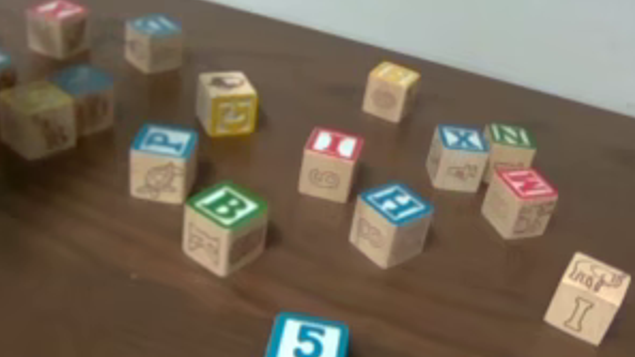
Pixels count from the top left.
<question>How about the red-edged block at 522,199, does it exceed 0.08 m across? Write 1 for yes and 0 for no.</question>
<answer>0</answer>
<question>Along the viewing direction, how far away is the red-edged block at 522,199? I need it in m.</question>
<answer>Around 0.396 m</answer>
